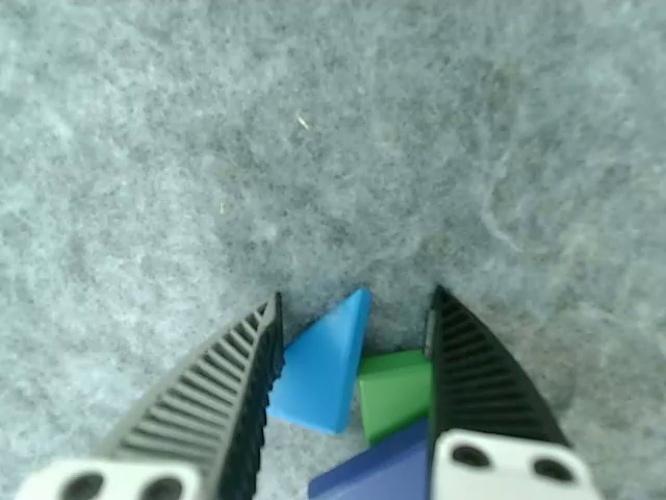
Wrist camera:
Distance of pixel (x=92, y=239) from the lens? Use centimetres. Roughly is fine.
11
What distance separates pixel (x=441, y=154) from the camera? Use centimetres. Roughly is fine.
10
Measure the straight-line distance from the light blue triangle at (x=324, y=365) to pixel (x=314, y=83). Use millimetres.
65
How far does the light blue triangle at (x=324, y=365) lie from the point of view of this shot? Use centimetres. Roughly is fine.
11
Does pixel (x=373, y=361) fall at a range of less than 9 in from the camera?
Yes.
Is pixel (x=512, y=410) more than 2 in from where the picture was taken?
Yes.
